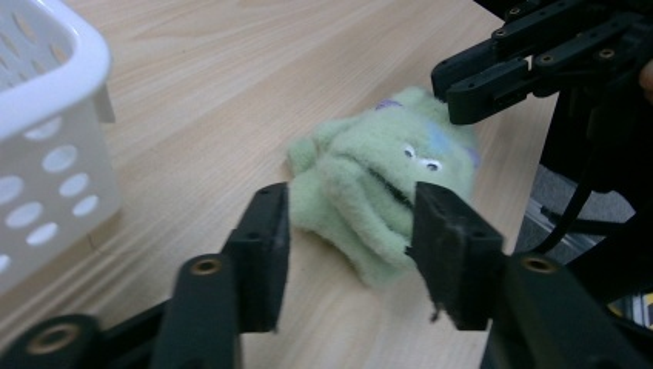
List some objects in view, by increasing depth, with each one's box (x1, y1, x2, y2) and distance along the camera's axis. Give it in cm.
white plastic basket: [0, 0, 120, 294]; 9.9 cm
green plush toy: [288, 88, 479, 286]; 14.0 cm

